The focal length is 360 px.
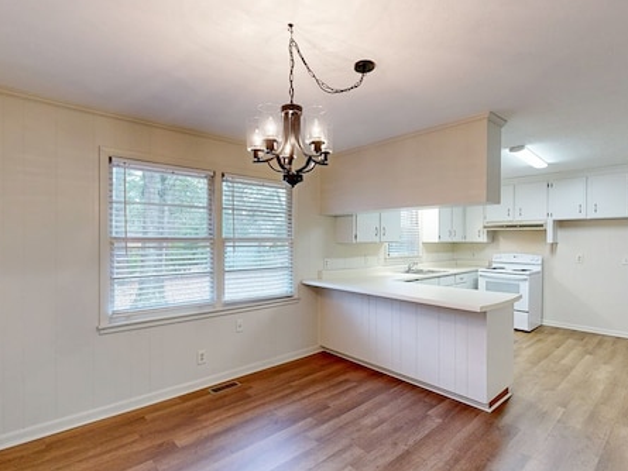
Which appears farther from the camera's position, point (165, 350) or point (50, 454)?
point (165, 350)

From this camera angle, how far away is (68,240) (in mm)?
2733

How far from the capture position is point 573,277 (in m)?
5.27

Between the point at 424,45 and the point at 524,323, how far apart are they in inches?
185

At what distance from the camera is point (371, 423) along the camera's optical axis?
2.69 m

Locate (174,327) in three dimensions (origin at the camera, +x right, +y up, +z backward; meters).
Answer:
(-1.25, -0.83, -3.22)

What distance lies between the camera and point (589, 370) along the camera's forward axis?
3662 mm

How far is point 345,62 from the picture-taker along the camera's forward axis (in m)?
2.06

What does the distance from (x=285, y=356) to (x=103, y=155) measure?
2648 mm

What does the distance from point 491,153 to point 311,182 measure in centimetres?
204

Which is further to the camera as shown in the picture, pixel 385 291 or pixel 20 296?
pixel 385 291

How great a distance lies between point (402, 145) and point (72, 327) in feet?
10.5

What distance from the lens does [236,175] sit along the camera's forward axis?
3.62 m

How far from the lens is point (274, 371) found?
147 inches

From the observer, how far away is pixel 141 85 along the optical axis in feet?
7.90

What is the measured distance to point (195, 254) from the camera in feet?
11.0

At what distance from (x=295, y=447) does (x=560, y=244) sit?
5113 millimetres

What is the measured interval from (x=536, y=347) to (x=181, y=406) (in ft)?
13.7

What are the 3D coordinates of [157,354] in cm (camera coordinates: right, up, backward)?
(-135, -104, -312)

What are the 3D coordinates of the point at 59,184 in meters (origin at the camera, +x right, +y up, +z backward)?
(-1.88, 0.38, -2.70)

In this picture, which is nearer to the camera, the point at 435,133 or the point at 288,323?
the point at 435,133

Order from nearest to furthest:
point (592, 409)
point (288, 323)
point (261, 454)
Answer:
point (261, 454) → point (592, 409) → point (288, 323)

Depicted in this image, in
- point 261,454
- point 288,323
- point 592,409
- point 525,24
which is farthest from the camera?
point 288,323
